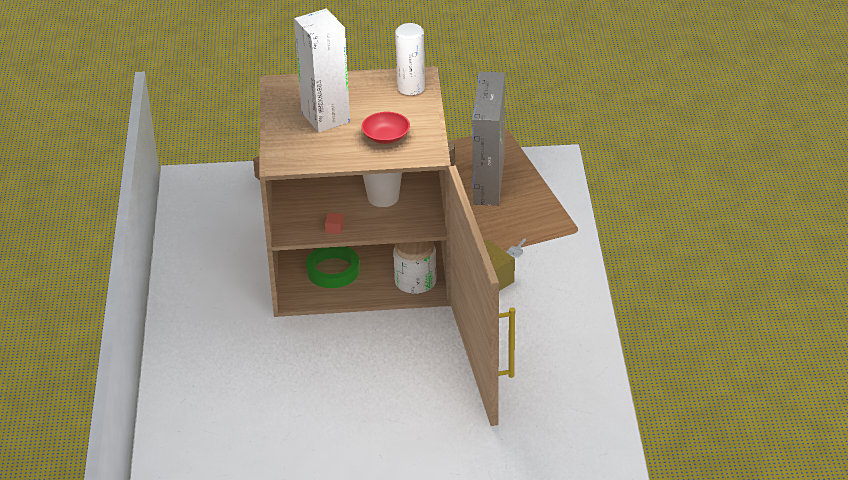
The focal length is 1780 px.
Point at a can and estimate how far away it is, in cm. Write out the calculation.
Location: (410, 59)
Opposite edges: (409, 23), (411, 95)
Span in pixels = √((411 - 409)² + (95 - 23)²) = 72 px
Actual span ≈ 14.0 cm
Depth = focal length · actual span / span in pixels = 1780 · 14.0 / 72 = 346.1 cm
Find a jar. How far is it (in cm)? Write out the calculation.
Location: (415, 266)
Opposite edges: (414, 242), (416, 293)
Span in pixels = √((416 - 414)² + (293 - 242)²) = 51 px
Actual span ≈ 10.3 cm
Depth = focal length · actual span / span in pixels = 1780 · 10.3 / 51 = 359.5 cm
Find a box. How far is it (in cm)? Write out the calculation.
Location: (488, 138)
Opposite edges: (488, 72), (488, 204)
Span in pixels = 204 - 72 = 132 px
Actual span ≈ 27.0 cm
Depth = focal length · actual span / span in pixels = 1780 · 27.0 / 132 = 364.1 cm
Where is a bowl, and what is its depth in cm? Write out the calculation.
Location: (385, 127)
Opposite edges: (362, 128), (408, 128)
Span in pixels = 408 - 362 = 46 px
Actual span ≈ 8.5 cm
Depth = focal length · actual span / span in pixels = 1780 · 8.5 / 46 = 328.9 cm
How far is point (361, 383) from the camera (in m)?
3.26
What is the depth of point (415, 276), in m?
3.39
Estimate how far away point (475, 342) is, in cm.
318.8
